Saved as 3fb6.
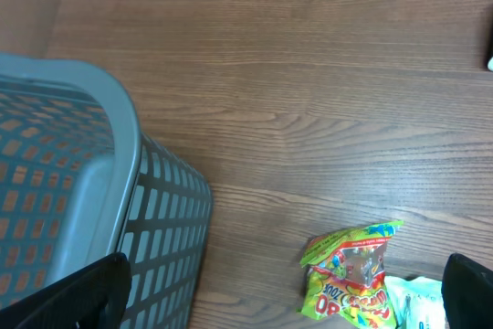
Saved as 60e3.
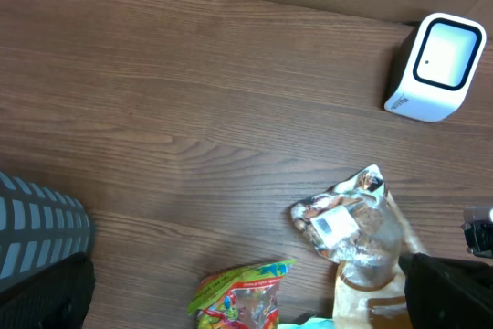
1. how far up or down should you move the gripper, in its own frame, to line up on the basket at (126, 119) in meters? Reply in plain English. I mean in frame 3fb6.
The up/down offset of the basket at (126, 119) from the tool axis, in the end effector's frame, is 0.014 m up.
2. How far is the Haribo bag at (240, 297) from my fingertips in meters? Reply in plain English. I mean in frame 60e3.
Measured from the fingertips, the Haribo bag at (240, 297) is 0.289 m away.
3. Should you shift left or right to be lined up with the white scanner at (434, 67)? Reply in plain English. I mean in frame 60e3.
The side of the gripper that the white scanner at (434, 67) is on is the right.
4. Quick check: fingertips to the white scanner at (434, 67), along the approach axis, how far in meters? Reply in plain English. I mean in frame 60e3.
Looking down the gripper's axis, the fingertips are behind the white scanner at (434, 67) by 0.345 m.
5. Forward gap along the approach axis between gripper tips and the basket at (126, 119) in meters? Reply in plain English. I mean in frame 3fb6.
The gripper's remaining advance to be level with the basket at (126, 119) is 0.117 m.
